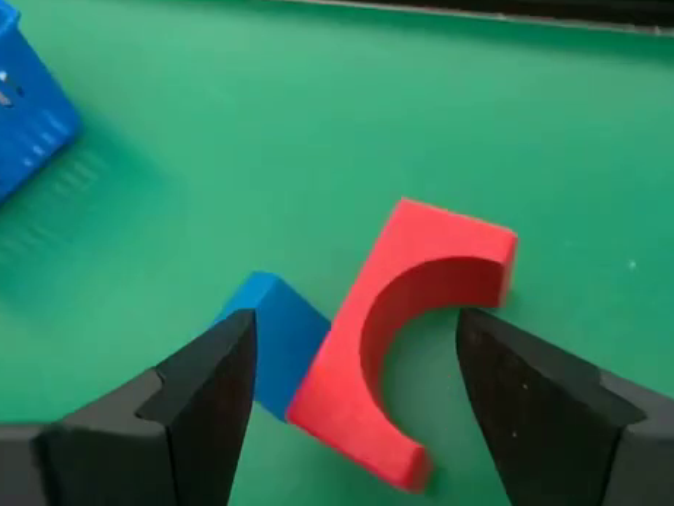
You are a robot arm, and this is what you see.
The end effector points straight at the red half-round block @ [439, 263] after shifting 0.02 m right and 0.01 m up.
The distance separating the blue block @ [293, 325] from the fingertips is 0.03 m.
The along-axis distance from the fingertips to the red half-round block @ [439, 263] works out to 0.01 m.
